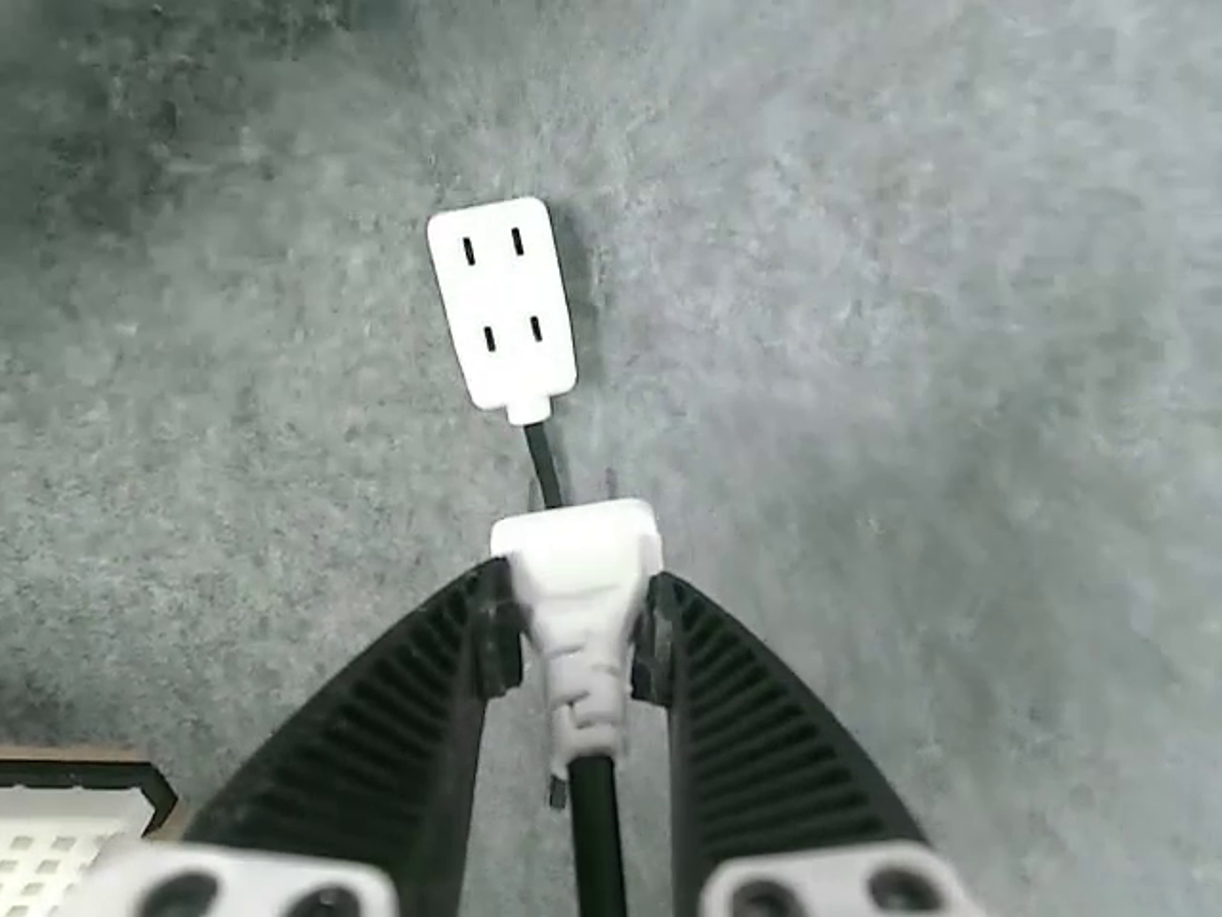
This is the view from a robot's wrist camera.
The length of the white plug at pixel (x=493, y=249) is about 5 cm.
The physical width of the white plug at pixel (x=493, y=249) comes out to 3 cm.
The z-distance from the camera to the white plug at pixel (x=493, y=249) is 21 cm.
